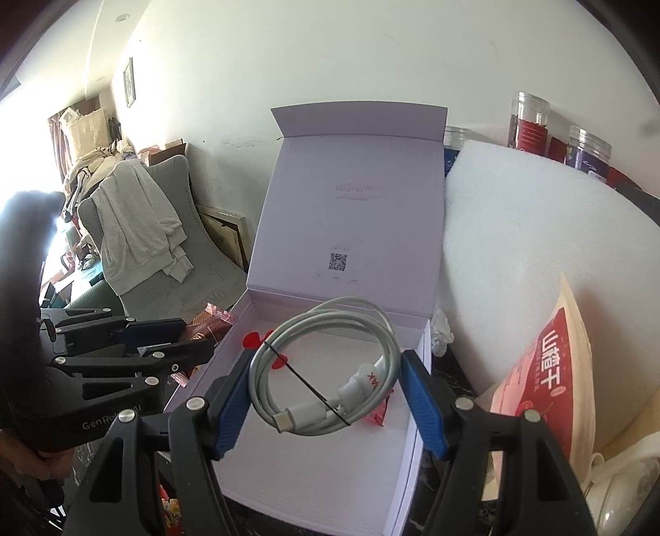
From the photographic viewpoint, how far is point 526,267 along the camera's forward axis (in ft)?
0.536

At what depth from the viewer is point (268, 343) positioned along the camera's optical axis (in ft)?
0.351

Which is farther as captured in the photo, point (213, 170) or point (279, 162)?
point (213, 170)

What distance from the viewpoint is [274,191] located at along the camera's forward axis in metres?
0.312

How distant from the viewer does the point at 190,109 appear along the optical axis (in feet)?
2.275

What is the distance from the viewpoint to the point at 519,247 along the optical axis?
0.170 meters

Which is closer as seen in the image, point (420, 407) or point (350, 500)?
point (420, 407)

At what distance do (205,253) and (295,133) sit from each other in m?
0.677

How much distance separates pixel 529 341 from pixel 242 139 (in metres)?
0.786

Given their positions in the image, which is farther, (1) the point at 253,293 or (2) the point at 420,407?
(1) the point at 253,293

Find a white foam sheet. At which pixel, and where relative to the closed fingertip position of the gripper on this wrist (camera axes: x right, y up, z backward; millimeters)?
(536,268), offset (166, 50, -24)

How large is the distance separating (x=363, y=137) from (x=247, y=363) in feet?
1.009

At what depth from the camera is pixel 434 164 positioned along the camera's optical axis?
10.40 inches

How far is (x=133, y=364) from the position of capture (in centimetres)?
9.6

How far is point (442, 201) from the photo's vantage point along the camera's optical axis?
0.257 m

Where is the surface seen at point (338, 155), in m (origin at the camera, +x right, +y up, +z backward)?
(0.013, 0.168, -0.297)

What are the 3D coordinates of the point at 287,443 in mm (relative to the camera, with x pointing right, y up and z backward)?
(-40, -155, -211)

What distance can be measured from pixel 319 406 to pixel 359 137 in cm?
31.7
